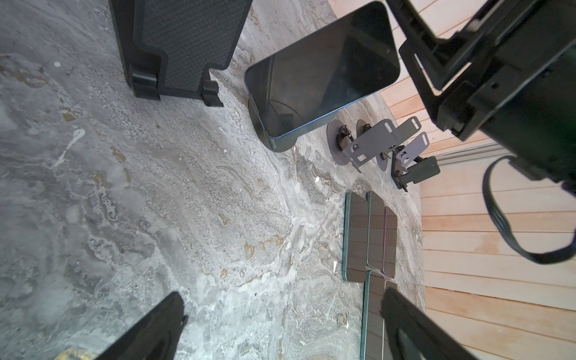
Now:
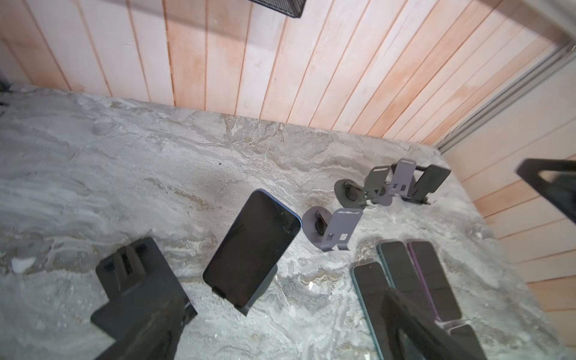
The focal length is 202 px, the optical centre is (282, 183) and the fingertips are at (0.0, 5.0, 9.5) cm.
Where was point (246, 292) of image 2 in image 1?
[282, 125]
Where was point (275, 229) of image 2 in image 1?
[368, 64]
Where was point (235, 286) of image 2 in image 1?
[282, 106]
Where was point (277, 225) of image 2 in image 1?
[374, 60]
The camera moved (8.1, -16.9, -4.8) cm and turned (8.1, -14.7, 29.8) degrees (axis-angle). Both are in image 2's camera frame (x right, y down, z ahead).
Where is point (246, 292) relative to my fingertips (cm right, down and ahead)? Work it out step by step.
In image 1: (282, 125)
Lens distortion: small
Corrected for the turn = (282, 125) rotated by (-8.1, 14.7, -29.8) degrees = (310, 148)
Parallax in y = 148 − 292 = -144 px
Pixels from centre = 148 − 183 = -35 px
Depth = (focal length × move down − pixels from centre × move ahead) / parallax = (202 × (-16.9) − (-35) × (-4.8)) / (-144) = (-3413.8 − 168) / (-144) = -3581.8 / (-144) = 24.9 cm
Right of the camera ≈ -4.5 cm
Down from the camera ≈ 12.5 cm
Offset = (right, down, depth) − fingertips = (-4.5, 12.5, 24.9) − (0.0, 5.0, 9.5) = (-4.5, 7.5, 15.4) cm
Between the fingers? no
